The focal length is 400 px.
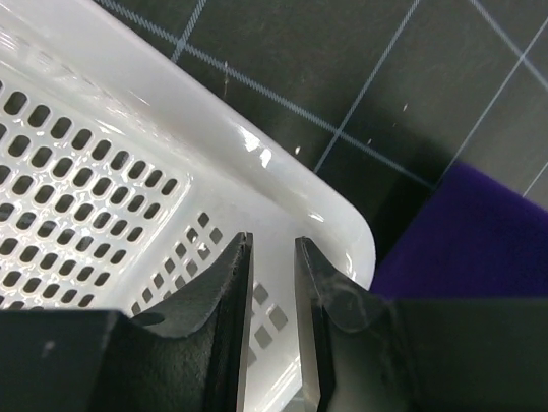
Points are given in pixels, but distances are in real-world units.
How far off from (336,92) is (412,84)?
0.181 feet

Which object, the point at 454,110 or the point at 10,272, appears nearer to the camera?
the point at 10,272

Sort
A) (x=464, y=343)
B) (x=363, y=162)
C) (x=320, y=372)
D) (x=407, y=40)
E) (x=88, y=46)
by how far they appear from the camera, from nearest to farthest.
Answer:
(x=464, y=343) → (x=320, y=372) → (x=88, y=46) → (x=407, y=40) → (x=363, y=162)

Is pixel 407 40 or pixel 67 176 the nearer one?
pixel 67 176

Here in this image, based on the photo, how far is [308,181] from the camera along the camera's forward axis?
14.7 centimetres

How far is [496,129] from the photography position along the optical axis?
294 mm

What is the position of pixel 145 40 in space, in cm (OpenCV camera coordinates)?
(-5.7, -7.4, 17.7)

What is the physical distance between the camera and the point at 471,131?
0.932ft

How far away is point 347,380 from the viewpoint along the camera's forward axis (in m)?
0.056

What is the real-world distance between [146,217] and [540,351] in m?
0.209

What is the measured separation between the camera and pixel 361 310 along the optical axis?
3.08 inches

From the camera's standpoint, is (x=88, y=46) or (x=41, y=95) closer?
(x=88, y=46)

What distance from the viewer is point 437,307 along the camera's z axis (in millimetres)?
35

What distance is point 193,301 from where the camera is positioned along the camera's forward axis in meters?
0.087

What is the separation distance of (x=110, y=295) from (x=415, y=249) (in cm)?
20.2

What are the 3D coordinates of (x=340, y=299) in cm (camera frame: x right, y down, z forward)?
(1.4, 2.0, 8.6)

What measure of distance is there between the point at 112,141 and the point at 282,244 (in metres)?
0.100

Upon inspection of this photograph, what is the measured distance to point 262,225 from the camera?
17.6 centimetres

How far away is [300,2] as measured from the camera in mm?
195

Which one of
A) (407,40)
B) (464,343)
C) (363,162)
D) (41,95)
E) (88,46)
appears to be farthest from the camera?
(363,162)

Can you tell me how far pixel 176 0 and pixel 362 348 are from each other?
6.88 inches

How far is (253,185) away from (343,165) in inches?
4.85

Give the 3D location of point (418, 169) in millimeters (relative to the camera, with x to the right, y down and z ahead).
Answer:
(103, -26, 281)
